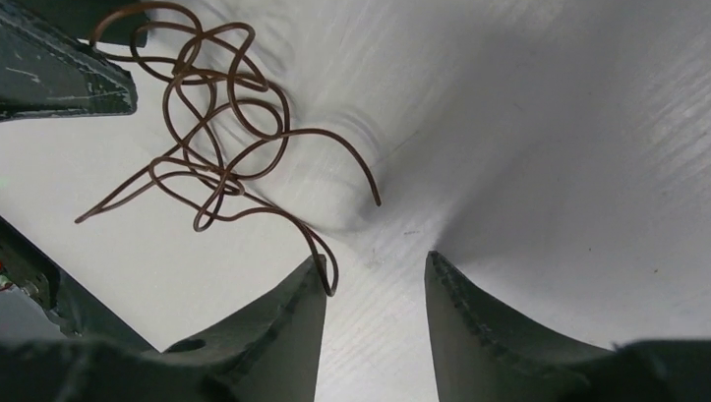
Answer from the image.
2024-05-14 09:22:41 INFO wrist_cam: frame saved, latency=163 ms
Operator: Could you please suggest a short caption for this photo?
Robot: Tangled brown wire near gripper jaws
Operator: Along the viewing direction, how far away is the wad at pixel <212, 117> (cm)? Just the number.
Robot: 16.3
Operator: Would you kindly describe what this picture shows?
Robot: A tangled brown wire or cord lies on a scuffed pale surface, with a gripper's two dark fingers at the bottom and dark green objects at the left.
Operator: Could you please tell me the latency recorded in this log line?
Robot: 163 ms
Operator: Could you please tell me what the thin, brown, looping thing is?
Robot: A tangled wire or cord
